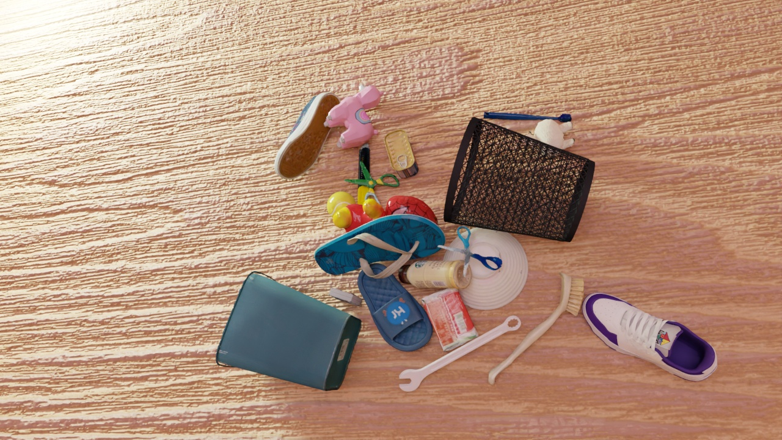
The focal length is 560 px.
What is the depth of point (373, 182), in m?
1.261
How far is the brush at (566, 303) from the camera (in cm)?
108.5
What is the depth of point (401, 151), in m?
1.234
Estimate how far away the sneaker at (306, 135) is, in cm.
134.1
